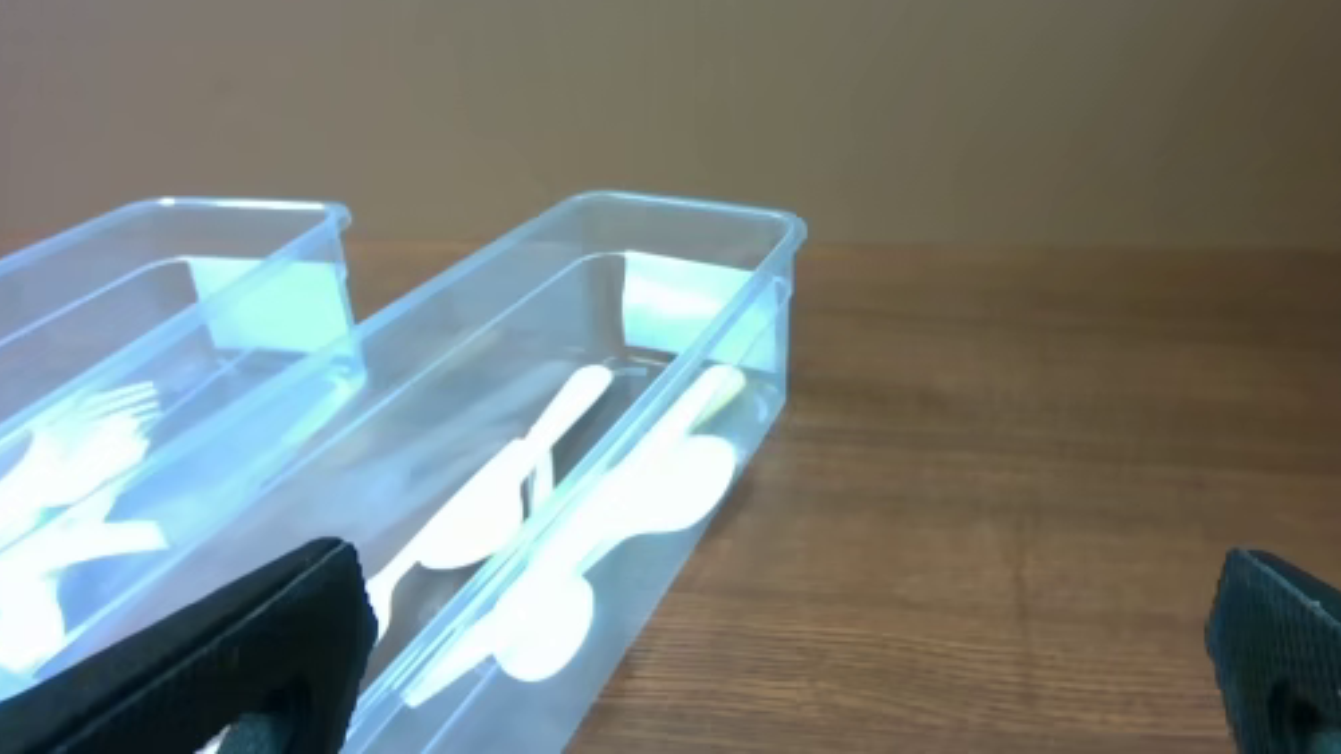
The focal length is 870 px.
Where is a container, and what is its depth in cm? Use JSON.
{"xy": [631, 285], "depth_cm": 46.6}
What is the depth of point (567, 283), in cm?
44.4
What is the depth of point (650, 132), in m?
0.599
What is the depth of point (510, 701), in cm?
23.8
